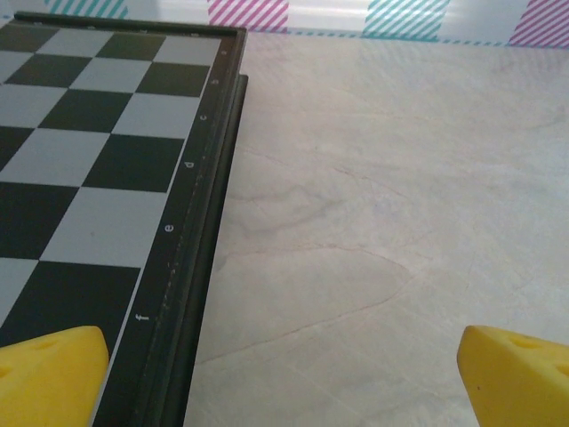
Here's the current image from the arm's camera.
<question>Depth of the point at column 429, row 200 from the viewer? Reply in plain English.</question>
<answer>The point at column 429, row 200 is at a depth of 0.223 meters.</answer>
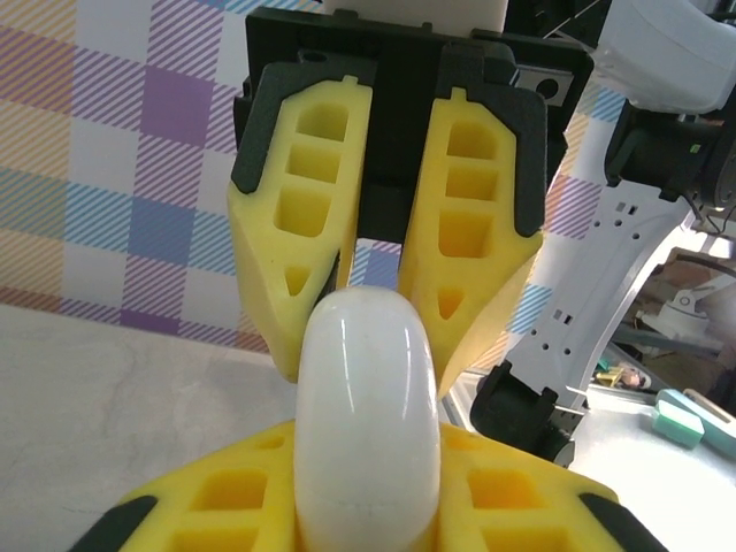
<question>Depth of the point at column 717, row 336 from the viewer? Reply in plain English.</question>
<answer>The point at column 717, row 336 is at a depth of 1.199 meters.</answer>
